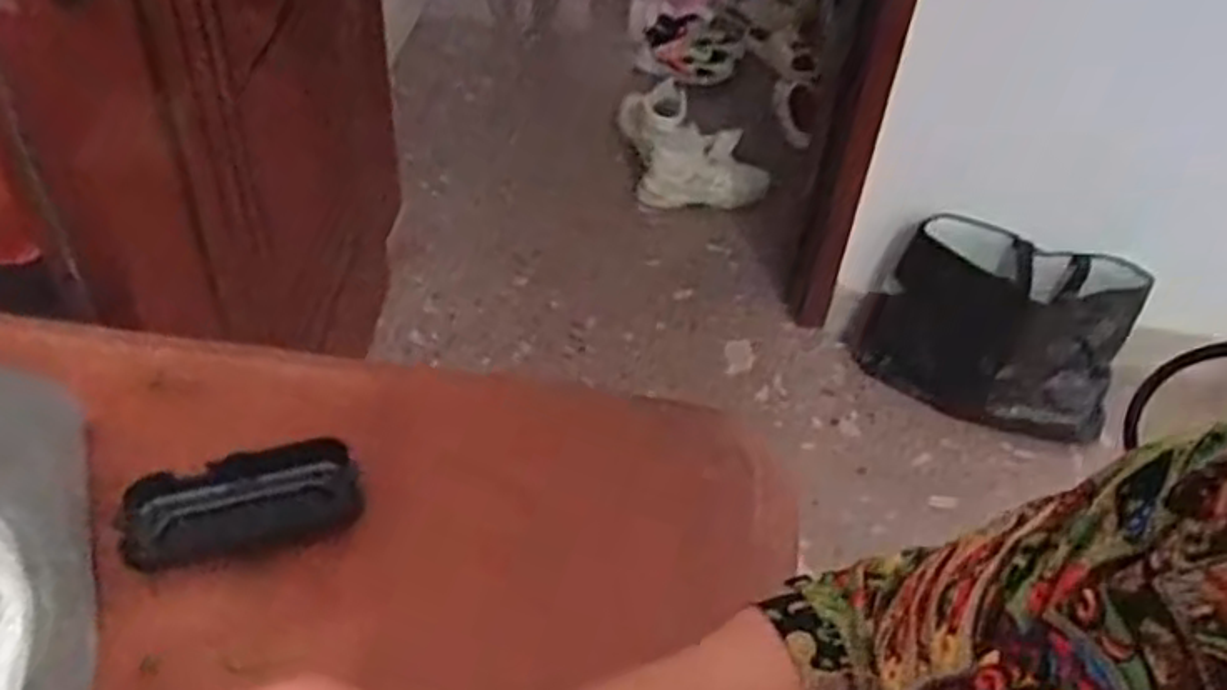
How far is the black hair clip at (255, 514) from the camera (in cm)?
49.5
